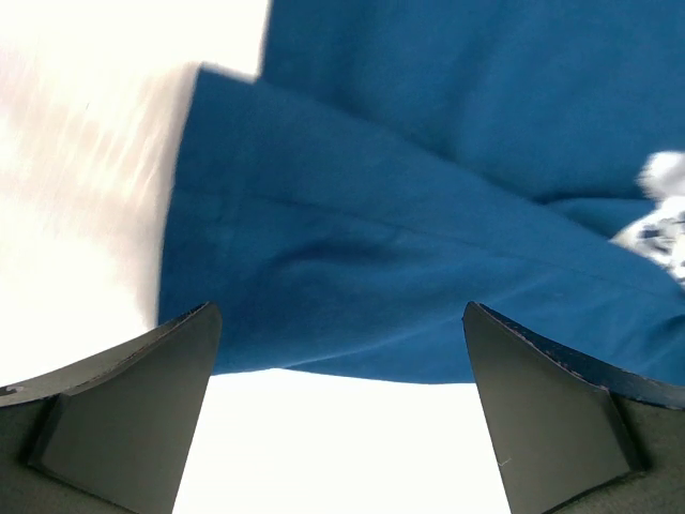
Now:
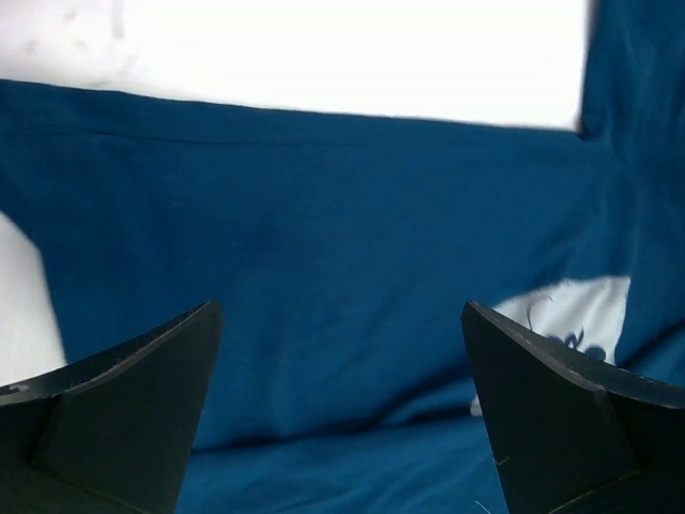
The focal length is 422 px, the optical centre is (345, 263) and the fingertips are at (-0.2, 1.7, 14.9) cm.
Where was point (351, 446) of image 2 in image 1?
[522, 206]
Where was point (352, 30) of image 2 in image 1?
out of view
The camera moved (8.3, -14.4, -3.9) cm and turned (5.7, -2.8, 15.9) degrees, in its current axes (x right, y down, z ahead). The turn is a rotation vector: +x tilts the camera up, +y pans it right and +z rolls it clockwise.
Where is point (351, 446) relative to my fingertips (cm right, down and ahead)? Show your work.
In image 1: (522, 206)
Lens distortion: small
Without the rotation = (522, 206) rotated by (-5.7, 2.8, -15.9) degrees = (527, 198)
Parallax in y = 198 − 446 = -248 px
Pixels from centre = 198 − 263 = -65 px
Depth = (focal length × move down − pixels from centre × move ahead) ÷ parallax = (422 × (-14.4) − (-65) × (-3.9)) ÷ (-248) = (-6076.8 − 253.5) ÷ (-248) = -6330.3 ÷ (-248) = 25.5 cm
Right of the camera = (x − centre x) × depth ÷ focal length = (351 − 345) × 25.5 ÷ 422 = 0.4 cm
Down from the camera = (y − centre y) × depth ÷ focal length = (446 − 263) × 25.5 ÷ 422 = 11.1 cm
From the fingertips = (right, down, depth) − fingertips = (0.4, 11.1, 25.5) − (-0.2, 1.7, 14.9) = (0.6, 9.4, 10.6) cm
Between the fingers? no
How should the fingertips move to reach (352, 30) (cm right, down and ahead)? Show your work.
In image 1: out of view, so can't triangulate
Estimated depth ≈ 24.8 cm
Right of the camera ≈ 0.4 cm
Down from the camera ≈ -13.9 cm
From the fingertips = (right, down, depth) − fingertips = (0.4, -13.9, 24.8) − (-0.2, 1.7, 14.9) = (0.6, -15.6, 9.9) cm
Between the fingers? no
